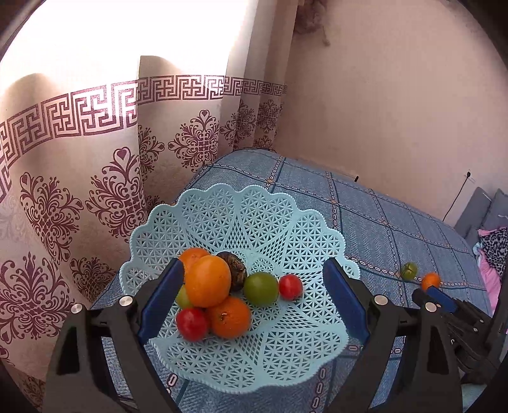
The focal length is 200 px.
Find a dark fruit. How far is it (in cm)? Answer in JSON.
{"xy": [237, 268], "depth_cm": 17.5}
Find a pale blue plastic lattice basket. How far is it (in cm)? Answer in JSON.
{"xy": [290, 339], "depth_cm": 14.5}
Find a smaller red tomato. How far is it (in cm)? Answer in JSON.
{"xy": [290, 284], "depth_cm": 18.0}
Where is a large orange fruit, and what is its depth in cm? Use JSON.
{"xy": [209, 278], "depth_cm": 13.8}
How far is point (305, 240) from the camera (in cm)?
22.5
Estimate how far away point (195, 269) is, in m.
0.142
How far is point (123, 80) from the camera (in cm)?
12.5
